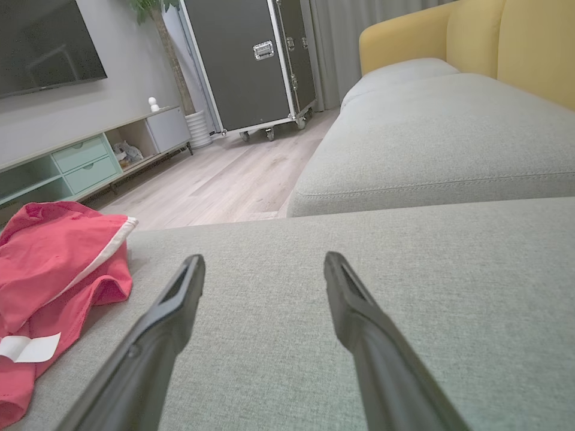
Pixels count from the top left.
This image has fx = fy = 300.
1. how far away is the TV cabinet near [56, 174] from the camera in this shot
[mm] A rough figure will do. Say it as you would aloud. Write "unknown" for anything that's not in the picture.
One thousand seven hundred seventy-eight millimetres
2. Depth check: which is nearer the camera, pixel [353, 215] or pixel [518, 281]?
Pixel [518, 281]
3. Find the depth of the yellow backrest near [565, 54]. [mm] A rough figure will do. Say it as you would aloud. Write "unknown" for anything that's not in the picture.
Seven hundred twenty-eight millimetres
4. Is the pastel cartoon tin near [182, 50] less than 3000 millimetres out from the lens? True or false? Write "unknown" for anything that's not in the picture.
unknown
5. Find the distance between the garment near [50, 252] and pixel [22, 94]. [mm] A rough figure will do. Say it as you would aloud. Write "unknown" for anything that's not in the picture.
Two thousand three hundred nineteen millimetres
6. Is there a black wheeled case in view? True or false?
True
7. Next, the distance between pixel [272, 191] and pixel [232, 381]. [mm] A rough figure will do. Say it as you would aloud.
One thousand three hundred eighty-nine millimetres
